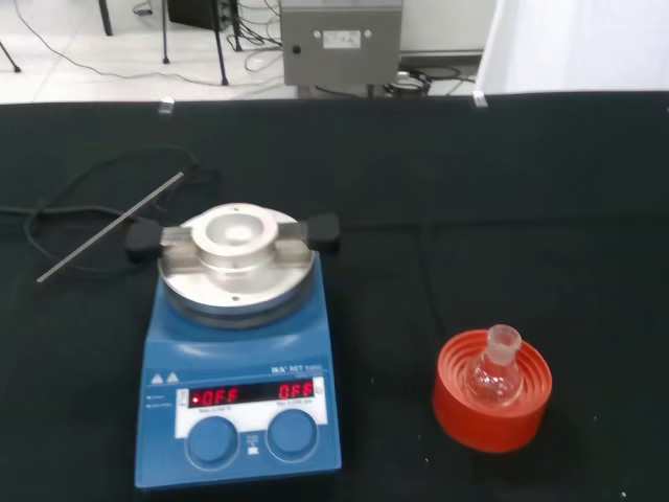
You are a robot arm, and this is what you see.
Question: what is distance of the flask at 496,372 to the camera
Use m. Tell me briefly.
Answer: The distance from the camera to the flask at 496,372 is 0.525 m.

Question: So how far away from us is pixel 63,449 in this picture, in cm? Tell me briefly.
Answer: The distance between the lens and pixel 63,449 is 53.5 cm.

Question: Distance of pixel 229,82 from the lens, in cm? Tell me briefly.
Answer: Pixel 229,82 is at a depth of 263.5 cm.

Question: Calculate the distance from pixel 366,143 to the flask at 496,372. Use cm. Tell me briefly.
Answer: A straight line from pixel 366,143 to the flask at 496,372 would be 47.9 cm long.

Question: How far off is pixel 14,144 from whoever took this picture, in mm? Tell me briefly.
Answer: From the viewpoint of this photo, pixel 14,144 is 902 mm away.

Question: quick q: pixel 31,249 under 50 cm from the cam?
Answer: No

